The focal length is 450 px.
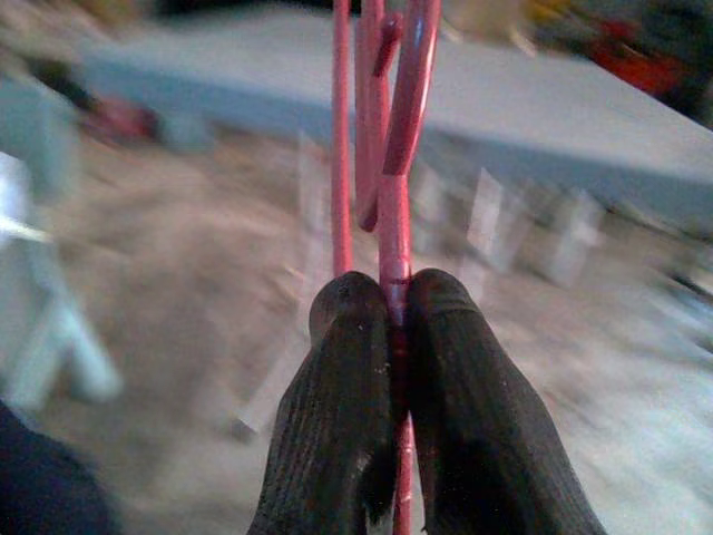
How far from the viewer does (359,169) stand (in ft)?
0.401

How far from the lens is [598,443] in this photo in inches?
39.28

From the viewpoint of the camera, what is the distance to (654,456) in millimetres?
991

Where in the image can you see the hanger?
(384, 134)

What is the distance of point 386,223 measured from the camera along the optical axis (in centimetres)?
9.4

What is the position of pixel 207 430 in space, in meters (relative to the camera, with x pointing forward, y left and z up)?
(0.901, 0.304, -0.334)

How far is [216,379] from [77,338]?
11.54 inches

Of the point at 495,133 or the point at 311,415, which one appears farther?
the point at 495,133

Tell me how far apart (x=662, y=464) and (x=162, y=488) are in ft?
3.353

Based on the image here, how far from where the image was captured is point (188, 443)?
0.878 metres

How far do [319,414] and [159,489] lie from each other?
922 mm

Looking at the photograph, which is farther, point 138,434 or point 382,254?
point 138,434

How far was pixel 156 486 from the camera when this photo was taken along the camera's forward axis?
0.816 metres

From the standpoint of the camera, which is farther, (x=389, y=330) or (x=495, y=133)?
(x=495, y=133)

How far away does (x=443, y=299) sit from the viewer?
0.080 meters

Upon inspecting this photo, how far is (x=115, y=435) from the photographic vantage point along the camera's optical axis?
34.18 inches

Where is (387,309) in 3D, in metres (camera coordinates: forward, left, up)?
(0.086, -0.005, -0.009)
